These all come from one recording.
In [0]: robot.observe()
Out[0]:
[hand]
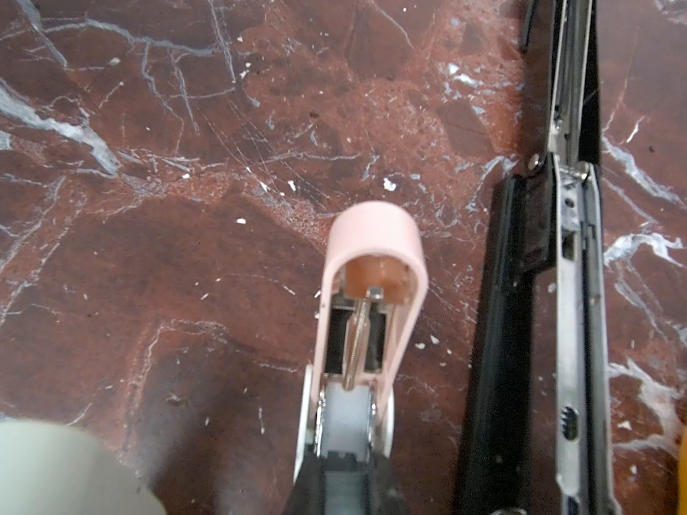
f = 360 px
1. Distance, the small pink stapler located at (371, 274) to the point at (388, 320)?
around 0.9 in
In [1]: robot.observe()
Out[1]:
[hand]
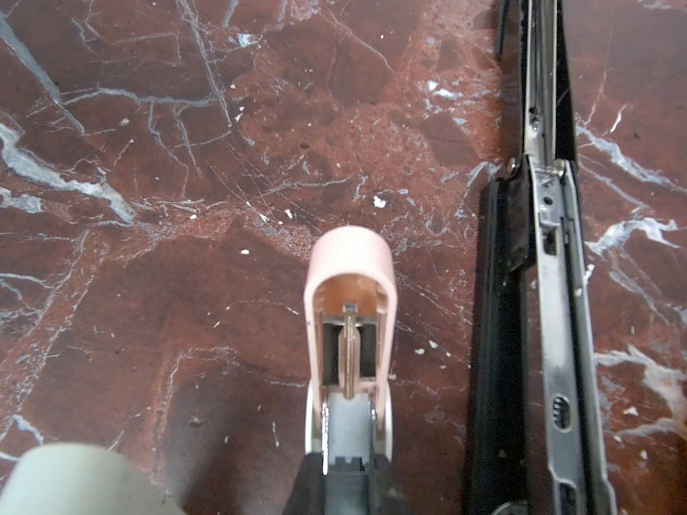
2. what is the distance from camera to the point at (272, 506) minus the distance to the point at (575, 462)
around 0.9 in
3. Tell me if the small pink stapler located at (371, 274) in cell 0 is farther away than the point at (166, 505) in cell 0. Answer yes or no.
no
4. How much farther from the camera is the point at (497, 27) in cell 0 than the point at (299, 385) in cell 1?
2.2 in
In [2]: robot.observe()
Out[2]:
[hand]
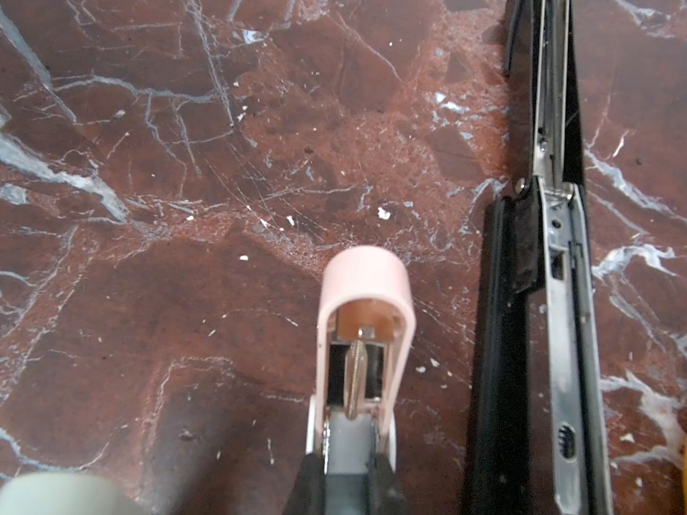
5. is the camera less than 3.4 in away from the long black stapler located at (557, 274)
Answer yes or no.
no
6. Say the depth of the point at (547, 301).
around 4.8 in
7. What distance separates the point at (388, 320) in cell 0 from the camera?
around 3.7 in
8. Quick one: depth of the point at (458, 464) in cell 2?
around 5.1 in
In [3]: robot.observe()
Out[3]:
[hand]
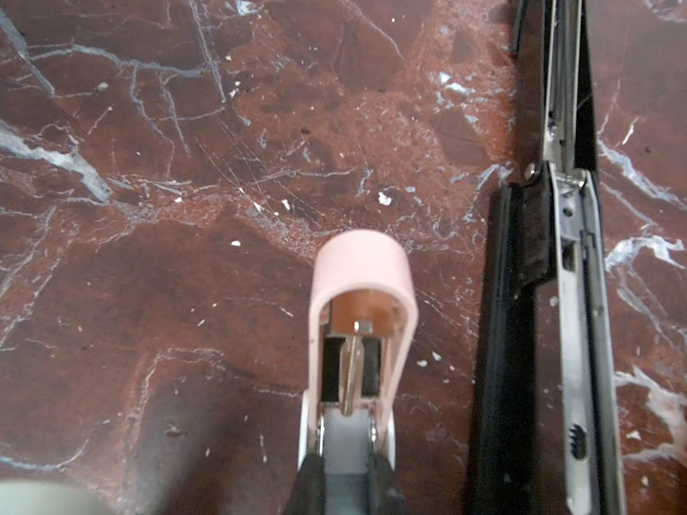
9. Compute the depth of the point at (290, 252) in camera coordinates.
around 5.7 in
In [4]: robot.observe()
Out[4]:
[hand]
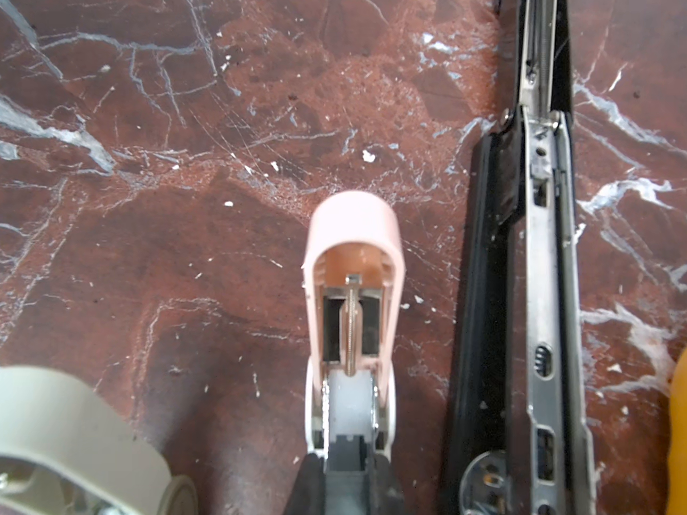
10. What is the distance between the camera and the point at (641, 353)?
around 5.4 in
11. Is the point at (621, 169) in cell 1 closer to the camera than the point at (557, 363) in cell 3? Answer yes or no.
no
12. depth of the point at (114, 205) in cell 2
around 6.3 in
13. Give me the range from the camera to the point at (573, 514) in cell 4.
around 3.7 in
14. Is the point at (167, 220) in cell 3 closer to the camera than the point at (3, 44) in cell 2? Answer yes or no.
yes
